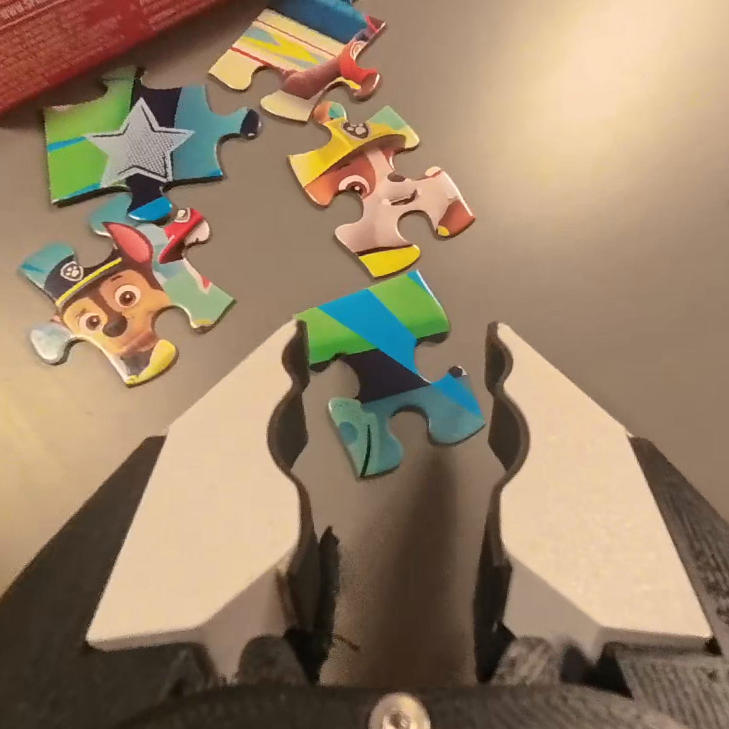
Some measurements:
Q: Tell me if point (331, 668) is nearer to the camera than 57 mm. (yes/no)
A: no
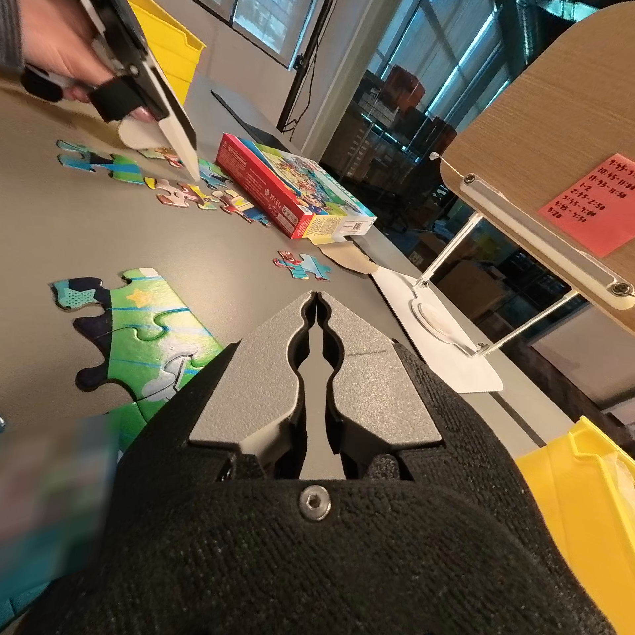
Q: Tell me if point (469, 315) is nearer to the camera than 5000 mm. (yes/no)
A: yes
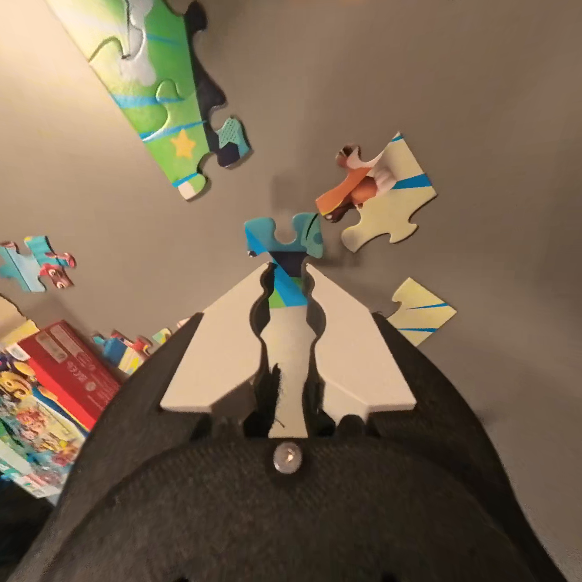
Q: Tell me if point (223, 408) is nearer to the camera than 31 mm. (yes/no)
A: no
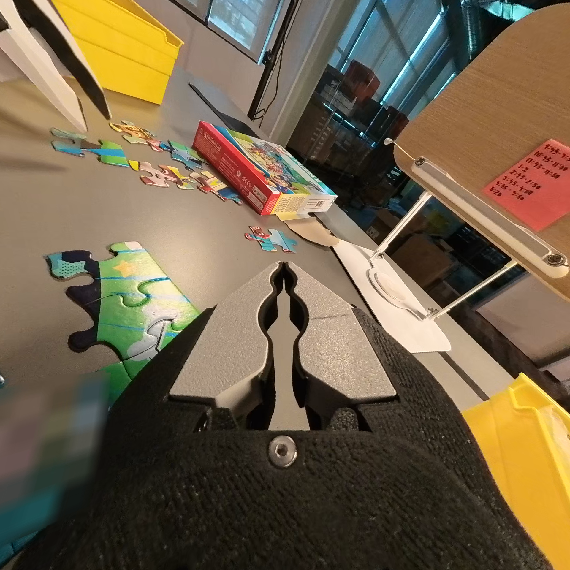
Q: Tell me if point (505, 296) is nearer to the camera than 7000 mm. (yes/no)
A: yes
